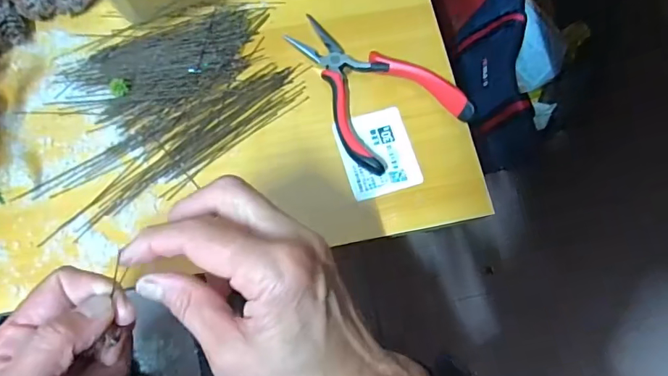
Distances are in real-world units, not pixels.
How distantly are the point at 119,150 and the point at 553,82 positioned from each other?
0.682 metres

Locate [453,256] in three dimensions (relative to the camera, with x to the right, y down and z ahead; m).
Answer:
(0.201, 0.115, 0.819)

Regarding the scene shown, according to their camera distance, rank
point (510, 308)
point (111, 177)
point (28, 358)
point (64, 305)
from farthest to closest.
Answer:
point (510, 308) > point (111, 177) > point (64, 305) > point (28, 358)

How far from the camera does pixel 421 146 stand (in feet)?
1.128

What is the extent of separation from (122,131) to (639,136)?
68.6 centimetres

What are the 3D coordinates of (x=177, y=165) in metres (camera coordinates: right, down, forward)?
(-0.108, -0.016, 0.333)

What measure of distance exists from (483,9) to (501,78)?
0.408 ft

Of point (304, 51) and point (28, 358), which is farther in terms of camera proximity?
point (304, 51)

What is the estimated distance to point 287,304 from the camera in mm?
196

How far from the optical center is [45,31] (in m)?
0.357

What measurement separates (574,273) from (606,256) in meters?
0.053

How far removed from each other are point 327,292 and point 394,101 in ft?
0.599

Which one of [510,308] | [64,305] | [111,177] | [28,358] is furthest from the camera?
[510,308]

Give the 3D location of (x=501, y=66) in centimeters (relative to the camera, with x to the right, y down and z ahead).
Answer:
(23.5, -17.1, 68.1)

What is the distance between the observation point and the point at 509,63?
26.74 inches

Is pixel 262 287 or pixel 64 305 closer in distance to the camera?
pixel 262 287

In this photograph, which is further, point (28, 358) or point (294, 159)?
point (294, 159)

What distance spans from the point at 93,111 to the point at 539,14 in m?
0.660

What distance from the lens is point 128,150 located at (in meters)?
0.335

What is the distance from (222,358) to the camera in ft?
0.672

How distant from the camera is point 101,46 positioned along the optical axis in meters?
0.354

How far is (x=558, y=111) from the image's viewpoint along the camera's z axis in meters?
0.791

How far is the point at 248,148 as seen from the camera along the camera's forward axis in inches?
13.31
